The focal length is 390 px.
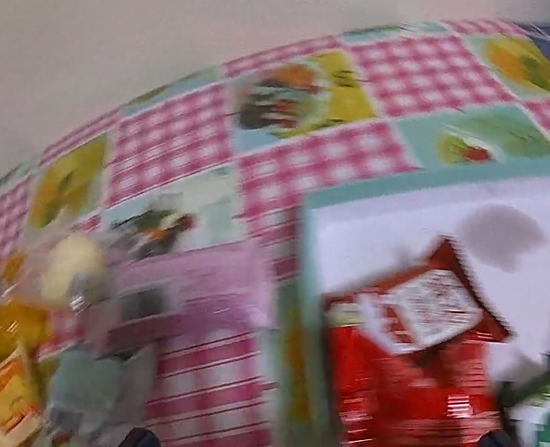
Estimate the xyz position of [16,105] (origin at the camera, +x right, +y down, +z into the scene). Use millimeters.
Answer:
(-316, -166, 391)

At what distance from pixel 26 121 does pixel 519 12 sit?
61.3 centimetres

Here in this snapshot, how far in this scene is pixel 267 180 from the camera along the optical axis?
0.923ft

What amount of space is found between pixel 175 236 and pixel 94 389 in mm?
122

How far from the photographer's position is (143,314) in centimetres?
19.4

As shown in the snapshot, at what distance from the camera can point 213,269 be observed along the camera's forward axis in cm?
20.4

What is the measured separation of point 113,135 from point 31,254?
177mm

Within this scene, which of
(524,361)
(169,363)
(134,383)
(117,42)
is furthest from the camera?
(117,42)

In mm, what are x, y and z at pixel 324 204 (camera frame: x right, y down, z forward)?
(28, -11, 223)

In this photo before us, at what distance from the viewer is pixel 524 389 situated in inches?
5.03

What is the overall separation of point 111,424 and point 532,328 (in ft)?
0.746

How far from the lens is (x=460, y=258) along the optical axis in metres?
0.170

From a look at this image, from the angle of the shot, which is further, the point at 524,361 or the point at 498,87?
the point at 498,87

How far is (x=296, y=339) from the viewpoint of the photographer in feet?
0.651

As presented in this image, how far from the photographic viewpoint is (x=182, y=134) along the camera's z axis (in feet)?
1.130

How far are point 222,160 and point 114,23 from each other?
21.9 cm

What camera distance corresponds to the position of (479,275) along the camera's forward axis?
189 millimetres

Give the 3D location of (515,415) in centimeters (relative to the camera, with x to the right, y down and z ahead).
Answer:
(9.5, 7.1, 11.8)

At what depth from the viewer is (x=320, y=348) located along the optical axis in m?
0.166

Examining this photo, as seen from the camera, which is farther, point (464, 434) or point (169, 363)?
point (169, 363)

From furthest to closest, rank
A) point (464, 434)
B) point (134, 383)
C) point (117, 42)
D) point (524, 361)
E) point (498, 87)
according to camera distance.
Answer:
point (117, 42), point (498, 87), point (134, 383), point (524, 361), point (464, 434)

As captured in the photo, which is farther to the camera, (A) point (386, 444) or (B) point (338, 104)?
(B) point (338, 104)

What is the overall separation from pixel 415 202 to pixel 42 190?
37.2 cm
